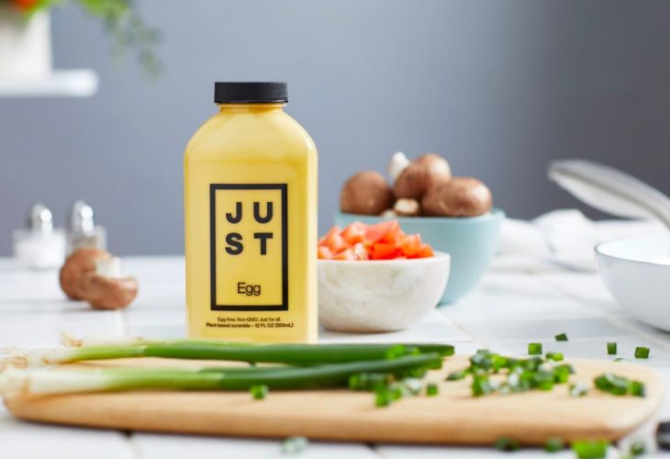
Measured end to end, the green onion @ column 229, row 354 is approximately 0.27 m.
Of the green onion @ column 229, row 354 and the chopped tomato in bowl @ column 372, row 243, the more distant from the viewpoint is the chopped tomato in bowl.
Judging from the image, the just egg bottle is about 0.17 m long.
The just egg bottle measures 0.09 m across.
Between the white cloth napkin and the light blue ceramic bowl @ column 452, row 241, the one closer to the camera is the light blue ceramic bowl.
Relative to the camera, the white ceramic bowl @ column 379, row 292 sits at a depth of 1.25 m.
Physically, the light blue ceramic bowl @ column 452, row 241 is about 0.13 m in length.
